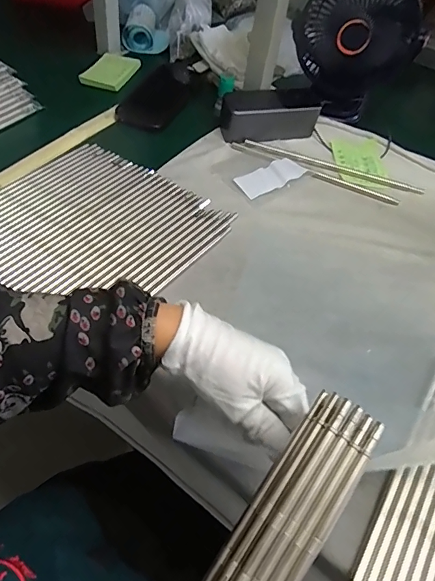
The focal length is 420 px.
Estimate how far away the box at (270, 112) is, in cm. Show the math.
Edge pixels: (219, 117), (320, 113)
Real size ~ 14.2 cm
Size in pixels = sqrt((320 - 219)**2 + (117 - 113)**2) = 101 px
Depth = focal length * real size / size in pixels = 420 * 14.2 / 101 = 59.0 cm
